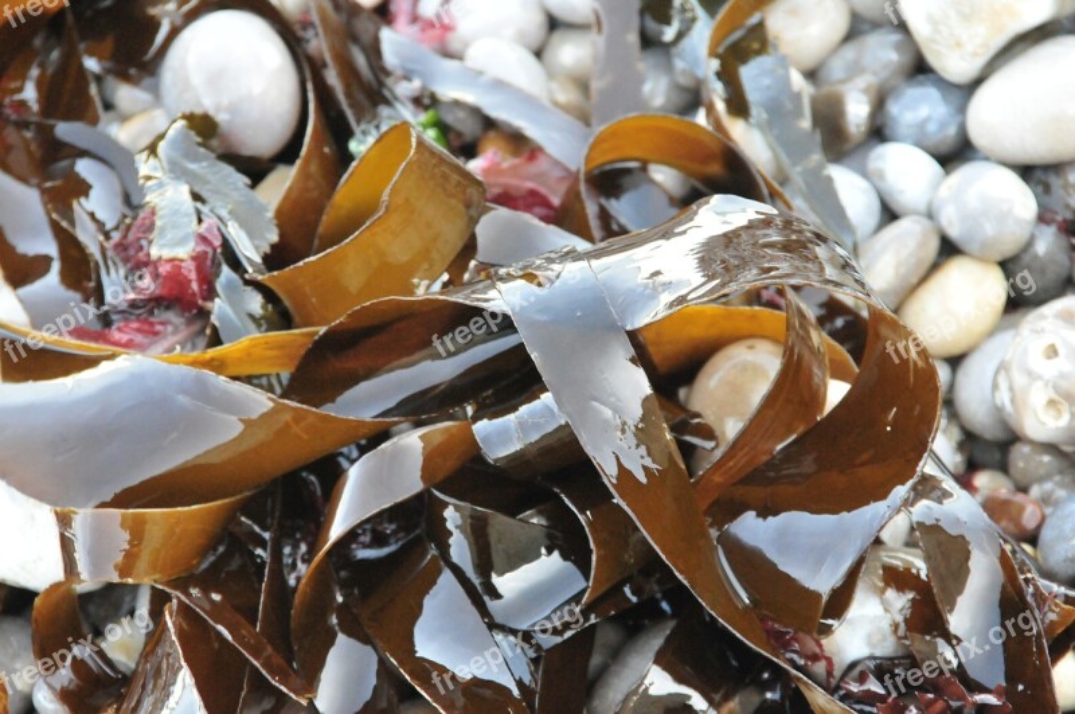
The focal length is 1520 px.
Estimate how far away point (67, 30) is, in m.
0.493
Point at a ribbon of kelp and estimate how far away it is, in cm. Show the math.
Location: (389, 231)
Opposite edges: (294, 318), (456, 162)
Size in the image = √((456 − 294)² + (318 − 162)²) = 225 px
Physical size ≈ 6.2 cm
Distance = focal length × physical size ÷ size in the image = 1520 × 6.2 ÷ 225 = 41.9 cm
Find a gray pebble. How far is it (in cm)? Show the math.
Location: (982, 389)
Opposite edges: (980, 436), (989, 338)
Size in the image = √((989 − 980)² + (436 − 338)²) = 98 px
Physical size ≈ 2.9 cm
Distance = focal length × physical size ÷ size in the image = 1520 × 2.9 ÷ 98 = 45.0 cm
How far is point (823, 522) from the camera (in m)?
0.377
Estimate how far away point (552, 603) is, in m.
0.381
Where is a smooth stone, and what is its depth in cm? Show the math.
Location: (235, 81)
Opposite edges: (184, 28), (290, 137)
Size in the image = √((290 − 184)² + (137 − 28)²) = 152 px
Physical size ≈ 4.7 cm
Distance = focal length × physical size ÷ size in the image = 1520 × 4.7 ÷ 152 = 47.0 cm
